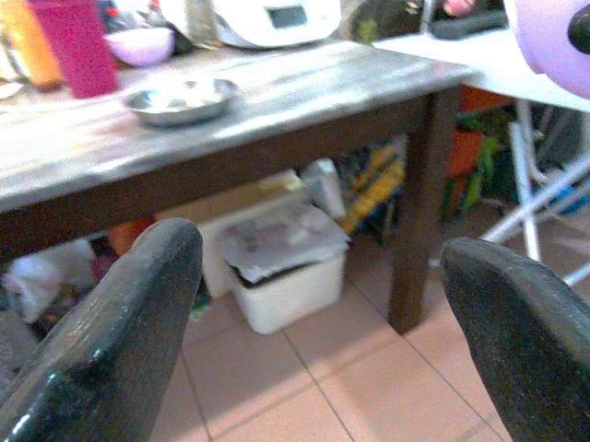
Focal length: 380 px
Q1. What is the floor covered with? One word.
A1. Tiles

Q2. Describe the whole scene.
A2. A wooden table with a worn top holds a shallow metal dish, a pink container and a few other items. Beneath it, white containers and assorted clutter sit on a tiled floor. Two dark gripper fingers reach in from the bottom of the view, and a white folding stand is on the right.

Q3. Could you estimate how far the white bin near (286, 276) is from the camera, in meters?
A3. roughly 0.984 m

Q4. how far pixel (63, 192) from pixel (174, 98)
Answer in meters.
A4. roughly 0.217 m

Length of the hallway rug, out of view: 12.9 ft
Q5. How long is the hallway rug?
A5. 12.9 ft

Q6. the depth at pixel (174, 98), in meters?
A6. roughly 0.540 m

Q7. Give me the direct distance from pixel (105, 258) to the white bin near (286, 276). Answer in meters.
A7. roughly 0.497 m

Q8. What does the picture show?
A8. A gripper's view of a cluttered wooden table with containers stored underneath it.

